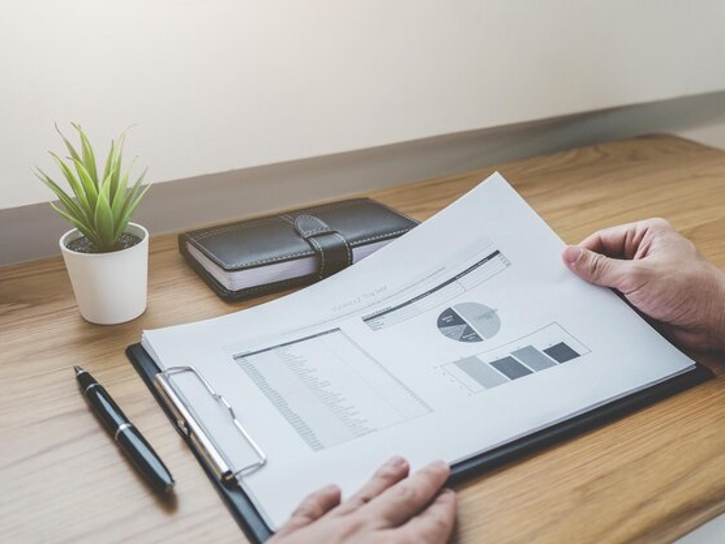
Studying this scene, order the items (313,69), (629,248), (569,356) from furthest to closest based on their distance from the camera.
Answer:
(313,69)
(629,248)
(569,356)

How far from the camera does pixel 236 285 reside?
806mm

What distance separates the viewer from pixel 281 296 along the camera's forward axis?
82 centimetres

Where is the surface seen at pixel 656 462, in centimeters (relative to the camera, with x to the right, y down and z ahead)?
(23, 15, 58)

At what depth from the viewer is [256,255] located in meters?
0.83

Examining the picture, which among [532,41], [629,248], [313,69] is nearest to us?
[629,248]

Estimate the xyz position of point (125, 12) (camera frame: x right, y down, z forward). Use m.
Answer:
(-0.27, -0.30, 0.87)

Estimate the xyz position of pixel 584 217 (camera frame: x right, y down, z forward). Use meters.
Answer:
(0.31, -0.08, 1.04)

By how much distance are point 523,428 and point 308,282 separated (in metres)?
0.33

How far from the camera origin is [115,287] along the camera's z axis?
2.46 feet

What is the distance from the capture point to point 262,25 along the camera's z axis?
0.97 metres

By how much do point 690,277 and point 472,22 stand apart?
0.59m

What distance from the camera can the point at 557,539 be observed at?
20.0 inches

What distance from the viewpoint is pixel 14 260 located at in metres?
0.96

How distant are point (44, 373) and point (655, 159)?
103 centimetres

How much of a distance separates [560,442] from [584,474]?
39 millimetres

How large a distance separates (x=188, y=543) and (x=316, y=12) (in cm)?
73

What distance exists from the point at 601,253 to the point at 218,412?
1.55ft

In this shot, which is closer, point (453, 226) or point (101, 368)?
point (101, 368)

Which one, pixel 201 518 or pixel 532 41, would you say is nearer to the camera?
pixel 201 518

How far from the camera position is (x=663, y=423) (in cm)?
63

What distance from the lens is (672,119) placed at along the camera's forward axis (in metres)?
1.55
